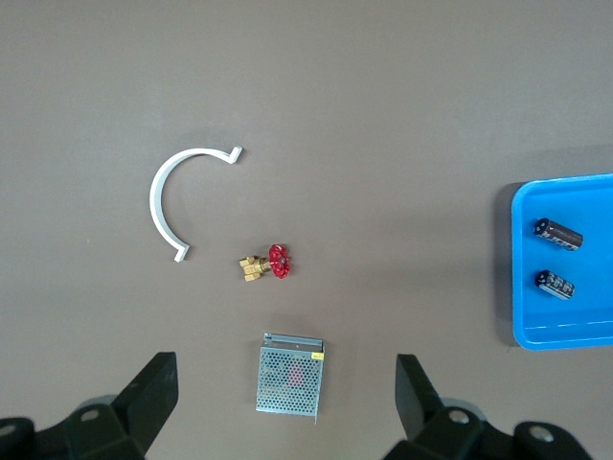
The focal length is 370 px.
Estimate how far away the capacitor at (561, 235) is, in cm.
51.8
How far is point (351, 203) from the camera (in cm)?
57.5
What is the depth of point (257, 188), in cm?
57.4
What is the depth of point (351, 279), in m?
0.593
